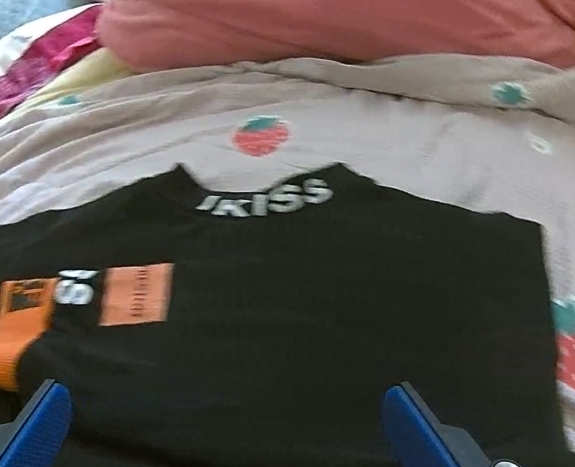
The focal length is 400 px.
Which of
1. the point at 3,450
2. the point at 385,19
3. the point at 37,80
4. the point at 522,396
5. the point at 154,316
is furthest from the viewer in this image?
the point at 37,80

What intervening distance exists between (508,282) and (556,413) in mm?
81

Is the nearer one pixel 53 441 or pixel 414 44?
pixel 53 441

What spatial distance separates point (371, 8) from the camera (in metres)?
0.377

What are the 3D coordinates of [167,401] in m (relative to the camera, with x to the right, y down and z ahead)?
(-0.054, 0.078, 0.169)

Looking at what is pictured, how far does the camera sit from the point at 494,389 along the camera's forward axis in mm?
158

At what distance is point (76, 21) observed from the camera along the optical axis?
0.818 metres

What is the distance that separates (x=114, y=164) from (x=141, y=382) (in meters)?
0.255

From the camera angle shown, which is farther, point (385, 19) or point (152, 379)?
point (385, 19)

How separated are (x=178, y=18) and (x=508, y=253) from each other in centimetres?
46.3

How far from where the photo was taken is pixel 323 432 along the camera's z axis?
0.155 m

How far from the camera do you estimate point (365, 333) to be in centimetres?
19.4

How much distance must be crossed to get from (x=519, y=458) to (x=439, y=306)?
9.0 cm

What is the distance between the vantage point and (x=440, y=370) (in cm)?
17.2

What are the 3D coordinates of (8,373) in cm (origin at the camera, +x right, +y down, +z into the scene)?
(-14.9, 7.3, 16.8)

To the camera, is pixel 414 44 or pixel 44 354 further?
pixel 414 44

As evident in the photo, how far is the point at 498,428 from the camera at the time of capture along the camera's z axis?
144 millimetres

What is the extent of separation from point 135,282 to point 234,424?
0.117 metres

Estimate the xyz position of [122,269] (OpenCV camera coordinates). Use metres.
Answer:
(-0.106, 0.022, 0.243)

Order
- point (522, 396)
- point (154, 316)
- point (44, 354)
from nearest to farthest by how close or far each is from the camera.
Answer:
point (522, 396), point (44, 354), point (154, 316)

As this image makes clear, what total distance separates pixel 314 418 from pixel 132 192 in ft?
0.709

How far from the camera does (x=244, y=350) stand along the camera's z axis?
0.194 metres

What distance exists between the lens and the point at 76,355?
0.185 m
